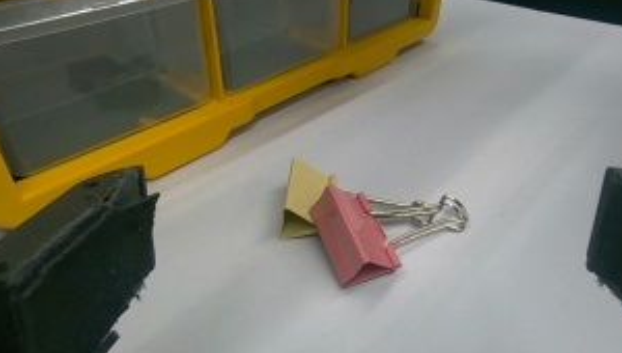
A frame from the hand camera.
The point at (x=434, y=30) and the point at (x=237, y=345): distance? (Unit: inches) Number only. 15.5
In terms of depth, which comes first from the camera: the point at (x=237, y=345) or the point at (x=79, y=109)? point at (x=237, y=345)
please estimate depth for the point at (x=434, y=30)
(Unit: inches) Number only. 18.3
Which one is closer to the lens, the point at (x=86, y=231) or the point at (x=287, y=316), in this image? point at (x=86, y=231)
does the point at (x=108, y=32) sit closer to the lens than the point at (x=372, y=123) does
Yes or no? yes
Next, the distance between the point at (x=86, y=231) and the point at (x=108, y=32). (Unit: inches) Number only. 7.0
